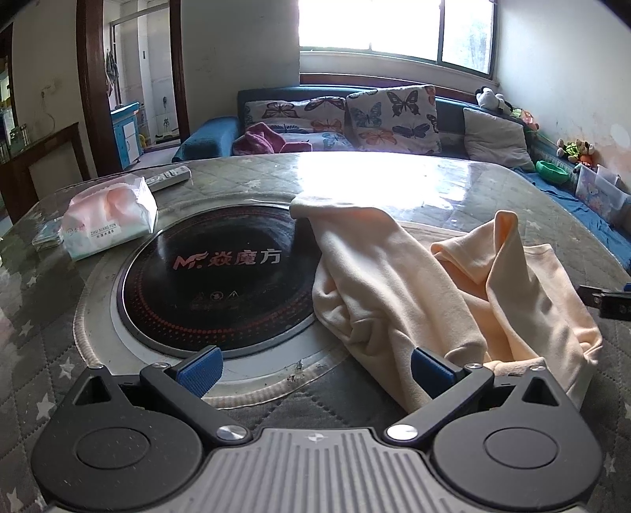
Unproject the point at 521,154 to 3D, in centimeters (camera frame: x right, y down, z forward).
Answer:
(151.7, -91.7, 164.6)

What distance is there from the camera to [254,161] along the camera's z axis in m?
0.512

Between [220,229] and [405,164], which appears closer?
[220,229]

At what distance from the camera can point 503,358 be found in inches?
7.04

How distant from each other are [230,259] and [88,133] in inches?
94.14

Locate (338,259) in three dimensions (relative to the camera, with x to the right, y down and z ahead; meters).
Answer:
(0.018, -0.015, 0.250)

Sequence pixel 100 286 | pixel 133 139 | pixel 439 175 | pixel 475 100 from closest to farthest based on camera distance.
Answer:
pixel 100 286
pixel 439 175
pixel 475 100
pixel 133 139

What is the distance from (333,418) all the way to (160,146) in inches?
163.45

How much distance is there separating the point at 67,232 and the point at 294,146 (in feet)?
4.113

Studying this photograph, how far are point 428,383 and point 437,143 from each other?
2004mm

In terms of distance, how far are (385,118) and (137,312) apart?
182.9cm

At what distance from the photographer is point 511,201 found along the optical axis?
1.384 feet

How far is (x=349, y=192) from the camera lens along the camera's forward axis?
40.4cm

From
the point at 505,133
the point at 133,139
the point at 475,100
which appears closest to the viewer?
the point at 505,133

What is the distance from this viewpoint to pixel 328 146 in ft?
4.930

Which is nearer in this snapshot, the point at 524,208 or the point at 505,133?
the point at 524,208

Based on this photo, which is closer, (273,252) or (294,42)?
(273,252)

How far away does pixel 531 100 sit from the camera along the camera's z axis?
1.759 m

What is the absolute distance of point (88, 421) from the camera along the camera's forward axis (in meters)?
0.051

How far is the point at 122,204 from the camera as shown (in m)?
0.278

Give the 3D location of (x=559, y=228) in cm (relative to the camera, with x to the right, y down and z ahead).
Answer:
(40.8, -8.2, 36.5)

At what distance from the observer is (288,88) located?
159.2cm

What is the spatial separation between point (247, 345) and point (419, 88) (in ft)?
6.519
